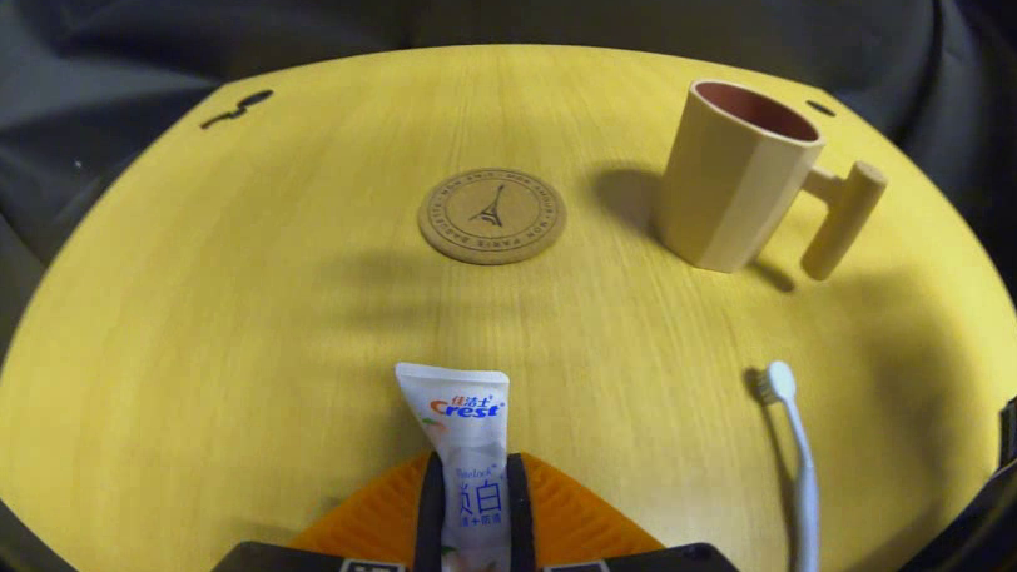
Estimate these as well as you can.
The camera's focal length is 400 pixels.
If the toothpaste stays put, does the round brown coaster located at (495, 212) need a nudge closer to the camera or farther from the camera to meet it? Answer: closer
In the wrist camera image, does the round brown coaster located at (495, 212) need to be moved right or left to be at the cup? Answer: right
For the toothpaste to end up at the cup, does it shift right or left? Answer: right
To land on the toothpaste, should the round brown coaster located at (495, 212) move up or down on screen? Answer: down
if the fingers only open to 40 millimetres, is the round brown coaster located at (495, 212) too wide for them? Answer: yes
